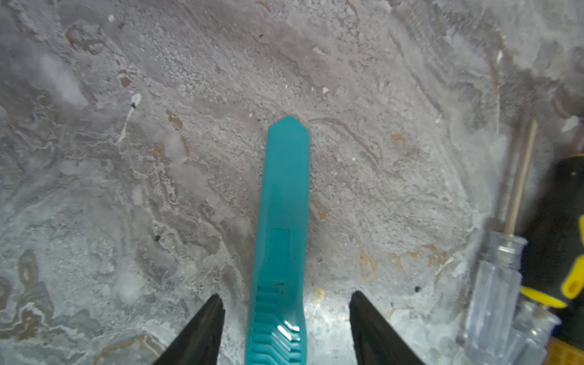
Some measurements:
Camera-to-teal knife @ column 284, row 195 range, in mm? Leave out the unit.

111

I'd like the distance from the camera to the point at column 172, row 27. [mm] Leave out the unit.

116

please estimate depth for the point at column 165, row 102
[mm] Leave out the unit.

117

Estimate, in the real 3D scene, the distance from the point at column 165, row 102 to the teal knife @ column 284, row 195. [mm] Leave out the unit.

85

